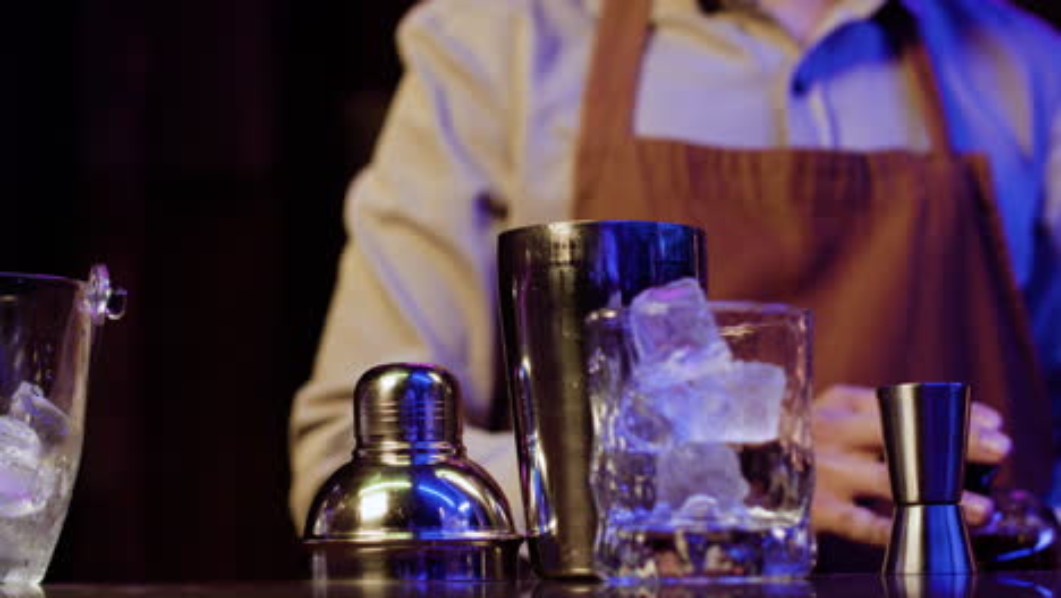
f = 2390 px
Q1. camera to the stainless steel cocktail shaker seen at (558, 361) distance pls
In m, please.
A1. 1.018 m

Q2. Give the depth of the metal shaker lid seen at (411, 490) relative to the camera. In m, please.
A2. 1.028 m

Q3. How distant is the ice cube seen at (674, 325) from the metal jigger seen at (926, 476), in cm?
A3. 16.5 cm

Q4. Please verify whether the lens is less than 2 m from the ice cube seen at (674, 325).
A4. yep

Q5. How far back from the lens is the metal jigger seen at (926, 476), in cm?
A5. 103.5 cm

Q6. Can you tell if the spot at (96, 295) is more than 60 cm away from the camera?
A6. yep

